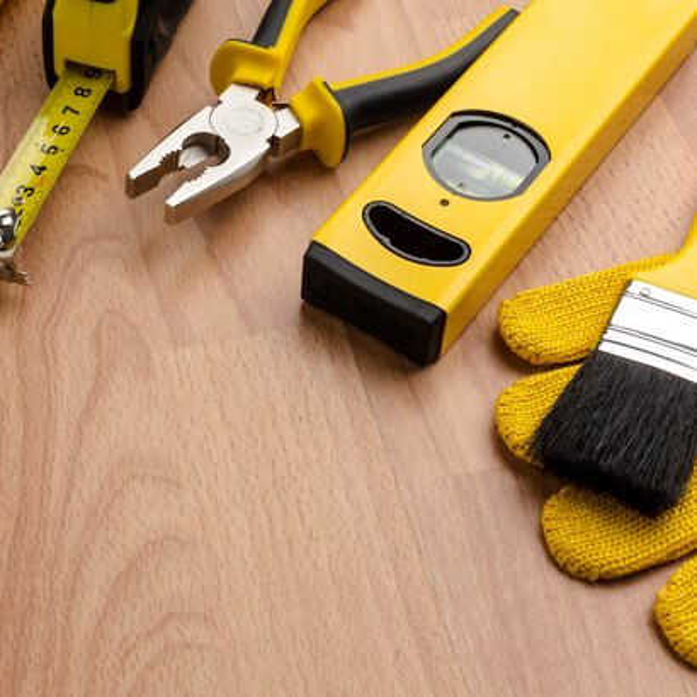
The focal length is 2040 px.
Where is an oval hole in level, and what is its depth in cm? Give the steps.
Location: (413, 237)
Opposite edges: (364, 213), (466, 260)
Size in pixels = sqrt((466 - 364)^2 + (260 - 213)^2) = 112 px
Physical size ≈ 3.7 cm
Depth = focal length * physical size / size in pixels = 2040 * 3.7 / 112 = 67.4 cm
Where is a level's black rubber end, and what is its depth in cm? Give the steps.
Location: (373, 305)
Opposite edges: (303, 264), (441, 345)
Size in pixels = sqrt((441 - 303)^2 + (345 - 264)^2) = 160 px
Physical size ≈ 5.2 cm
Depth = focal length * physical size / size in pixels = 2040 * 5.2 / 160 = 66.3 cm
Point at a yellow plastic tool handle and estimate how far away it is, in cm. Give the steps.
Location: (386, 92)
Opposite edges: (301, 136), (517, 16)
Size in pixels = sqrt((517 - 301)^2 + (136 - 16)^2) = 247 px
Physical size ≈ 8.6 cm
Depth = focal length * physical size / size in pixels = 2040 * 8.6 / 247 = 71.0 cm
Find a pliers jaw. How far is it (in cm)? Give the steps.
Location: (218, 150)
Opposite edges: (131, 198), (288, 109)
Size in pixels = sqrt((288 - 131)^2 + (198 - 109)^2) = 180 px
Physical size ≈ 6.2 cm
Depth = focal length * physical size / size in pixels = 2040 * 6.2 / 180 = 70.3 cm
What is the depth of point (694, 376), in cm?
63.4
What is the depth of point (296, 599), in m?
0.63
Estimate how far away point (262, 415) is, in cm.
66.7
